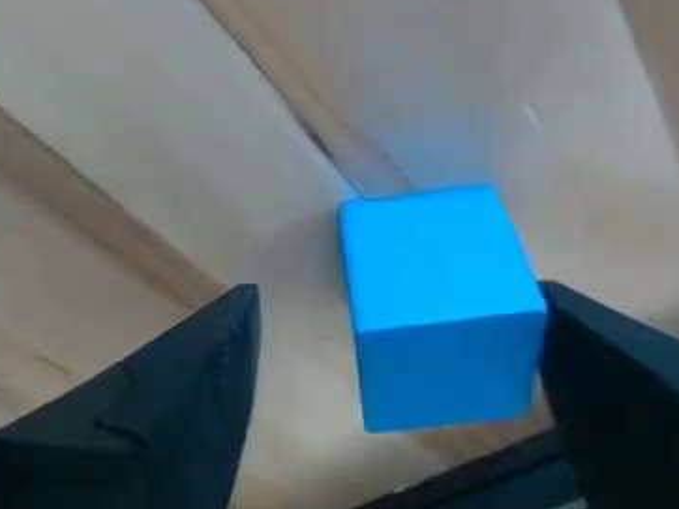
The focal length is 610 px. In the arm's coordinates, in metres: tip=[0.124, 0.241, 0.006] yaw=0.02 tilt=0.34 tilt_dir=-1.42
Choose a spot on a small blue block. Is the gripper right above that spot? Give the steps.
Small blue block: pixel (449, 305)
Where the gripper would land: (402, 306)
Error right in the picture ≈ 0.004 m
Error up in the picture ≈ 0.014 m
Picture right, in the arm's axes = (cos(yaw), sin(yaw)) = (cos(0.02), sin(0.02)) = (1.000, 0.020)
Picture up, in the arm's axes = (-sin(yaw), cos(yaw)) = (-0.020, 1.000)
Move = error right * picture right + error up * picture up = 0.004 * (1.000, 0.020) + 0.014 * (-0.020, 1.000) = (0.004, 0.014) m
New position = tip + move = (0.124, 0.241) + (0.004, 0.014) = (0.128, 0.255) m
Length of the move = sqrt(0.004^2 + 0.014^2) = 0.015 m
Lined up (within 0.02 m)? 0.015 < 0.02, so yes
